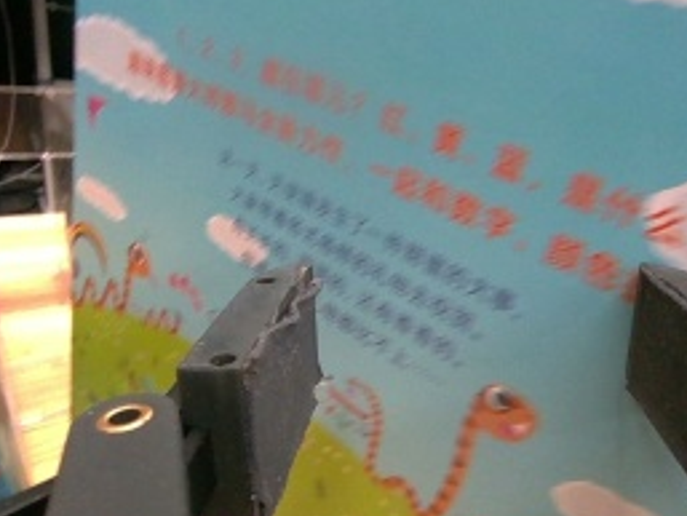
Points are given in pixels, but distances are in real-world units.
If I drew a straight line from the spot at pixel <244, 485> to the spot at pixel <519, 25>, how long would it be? Around 3.9 inches.
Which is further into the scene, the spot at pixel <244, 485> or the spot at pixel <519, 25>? Looks like the spot at pixel <519, 25>.
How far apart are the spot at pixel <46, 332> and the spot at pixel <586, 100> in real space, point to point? 13.6 inches or so.
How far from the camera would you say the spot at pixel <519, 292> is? It's roughly 4.8 inches from the lens.
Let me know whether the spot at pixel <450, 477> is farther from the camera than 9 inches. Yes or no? no
